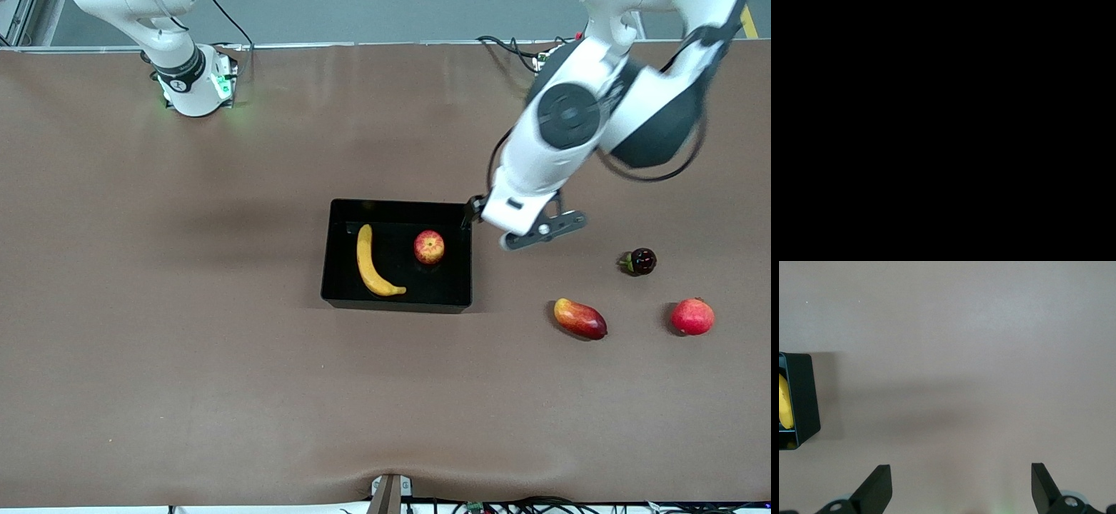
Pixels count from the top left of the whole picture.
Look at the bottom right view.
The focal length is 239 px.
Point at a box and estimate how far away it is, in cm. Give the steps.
Position in the image: (803, 399)
Opposite edges: (799, 354), (799, 446)
Apparent span = 446 − 354 = 92 px
True span ≈ 22.7 cm
Distance = focal length × true span / apparent span = 239 × 22.7 / 92 = 59.0 cm
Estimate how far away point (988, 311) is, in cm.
62.7
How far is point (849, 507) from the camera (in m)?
0.104
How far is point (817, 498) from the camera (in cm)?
71.5
